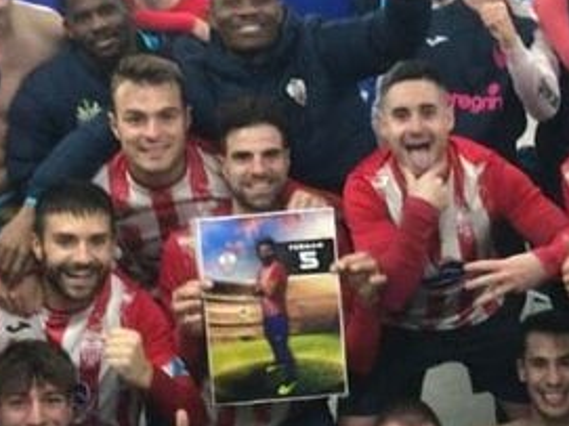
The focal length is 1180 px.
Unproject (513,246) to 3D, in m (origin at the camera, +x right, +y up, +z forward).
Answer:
(0.62, -0.09, 3.16)

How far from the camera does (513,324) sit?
3002 millimetres

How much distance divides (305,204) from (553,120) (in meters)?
0.91

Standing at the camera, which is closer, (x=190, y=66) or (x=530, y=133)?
(x=190, y=66)

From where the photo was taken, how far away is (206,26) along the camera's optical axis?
10.7 feet

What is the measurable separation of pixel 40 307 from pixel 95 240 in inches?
8.5

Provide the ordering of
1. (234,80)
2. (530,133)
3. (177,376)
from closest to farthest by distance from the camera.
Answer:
(177,376), (234,80), (530,133)

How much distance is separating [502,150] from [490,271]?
0.71 m

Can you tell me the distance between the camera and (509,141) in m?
3.38

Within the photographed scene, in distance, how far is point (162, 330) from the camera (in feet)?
8.77

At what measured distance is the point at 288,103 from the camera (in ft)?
10.2

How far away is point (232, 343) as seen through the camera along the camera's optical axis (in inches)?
104

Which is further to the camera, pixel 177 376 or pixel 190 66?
pixel 190 66

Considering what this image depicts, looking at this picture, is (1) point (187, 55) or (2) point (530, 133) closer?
(1) point (187, 55)

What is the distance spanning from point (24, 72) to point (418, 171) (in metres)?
1.17

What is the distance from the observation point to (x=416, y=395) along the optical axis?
3.03 m

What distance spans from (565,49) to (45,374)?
5.24ft

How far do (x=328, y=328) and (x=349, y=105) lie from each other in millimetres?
824

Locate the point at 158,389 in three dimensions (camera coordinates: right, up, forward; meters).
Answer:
(-0.27, -0.38, 2.58)

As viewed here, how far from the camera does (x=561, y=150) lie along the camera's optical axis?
3360 millimetres

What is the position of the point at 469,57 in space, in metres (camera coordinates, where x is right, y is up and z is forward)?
(0.53, 0.44, 3.33)

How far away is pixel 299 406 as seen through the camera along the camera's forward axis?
2.89m

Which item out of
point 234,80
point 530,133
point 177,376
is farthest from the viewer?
point 530,133
